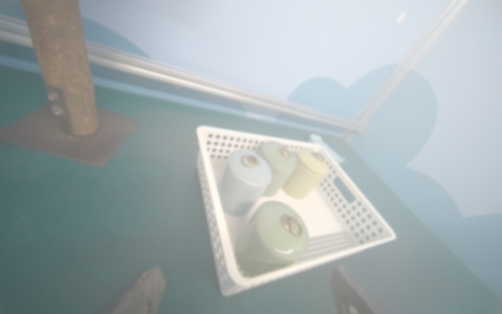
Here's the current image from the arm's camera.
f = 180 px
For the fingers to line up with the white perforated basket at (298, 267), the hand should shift 59 millimetres to the right.
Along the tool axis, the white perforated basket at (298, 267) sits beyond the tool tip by 71 millimetres.
